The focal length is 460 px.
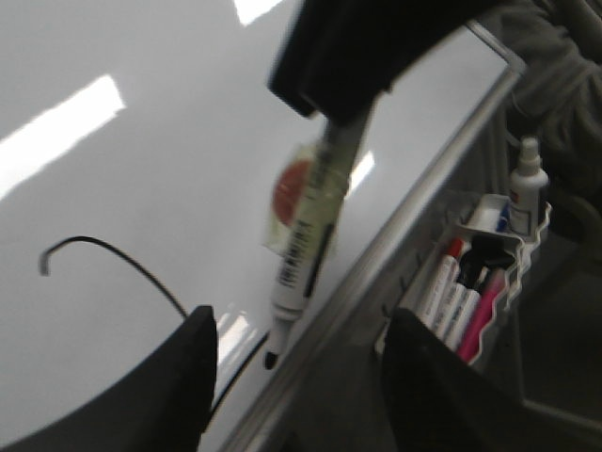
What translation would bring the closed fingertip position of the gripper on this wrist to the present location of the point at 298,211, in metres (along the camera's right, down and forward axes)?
(-0.001, -0.032, 0.050)

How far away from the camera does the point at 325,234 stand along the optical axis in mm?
165

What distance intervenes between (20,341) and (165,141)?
0.450ft

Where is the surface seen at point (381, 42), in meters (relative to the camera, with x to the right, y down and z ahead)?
(0.022, -0.046, 0.130)

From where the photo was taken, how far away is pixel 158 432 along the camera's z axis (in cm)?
7.0

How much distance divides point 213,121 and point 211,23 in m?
0.090

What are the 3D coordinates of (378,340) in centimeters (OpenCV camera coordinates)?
(5.7, 9.8, 34.4)

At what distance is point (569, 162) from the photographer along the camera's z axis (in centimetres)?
65.4

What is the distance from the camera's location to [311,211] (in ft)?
0.536

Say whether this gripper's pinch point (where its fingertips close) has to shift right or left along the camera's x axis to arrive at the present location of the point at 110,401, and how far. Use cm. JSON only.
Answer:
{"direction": "left", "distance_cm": 2.9}

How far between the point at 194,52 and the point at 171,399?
303mm

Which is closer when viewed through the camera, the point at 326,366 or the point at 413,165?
the point at 326,366

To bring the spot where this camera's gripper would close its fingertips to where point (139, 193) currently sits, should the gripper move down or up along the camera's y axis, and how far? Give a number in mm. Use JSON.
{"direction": "up", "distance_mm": 41}

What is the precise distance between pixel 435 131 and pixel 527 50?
1.019 ft

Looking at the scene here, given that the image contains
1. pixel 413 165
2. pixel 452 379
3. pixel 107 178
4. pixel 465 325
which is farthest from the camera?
pixel 465 325

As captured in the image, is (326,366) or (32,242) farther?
(326,366)

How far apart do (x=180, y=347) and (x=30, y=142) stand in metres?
0.226

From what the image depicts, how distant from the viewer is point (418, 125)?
405 mm

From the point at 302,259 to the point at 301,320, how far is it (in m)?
0.132

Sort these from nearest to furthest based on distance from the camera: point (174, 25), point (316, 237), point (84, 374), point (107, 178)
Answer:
point (316, 237) → point (84, 374) → point (107, 178) → point (174, 25)

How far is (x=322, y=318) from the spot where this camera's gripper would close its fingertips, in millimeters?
177

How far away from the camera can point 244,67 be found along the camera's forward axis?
35.2 centimetres

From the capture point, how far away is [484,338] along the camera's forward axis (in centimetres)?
41.9

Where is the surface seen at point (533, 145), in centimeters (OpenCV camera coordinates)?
(25.3, -6.7, 50.9)

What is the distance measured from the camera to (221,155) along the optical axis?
0.309 meters

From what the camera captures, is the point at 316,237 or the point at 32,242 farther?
the point at 32,242

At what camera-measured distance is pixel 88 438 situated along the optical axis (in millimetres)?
62
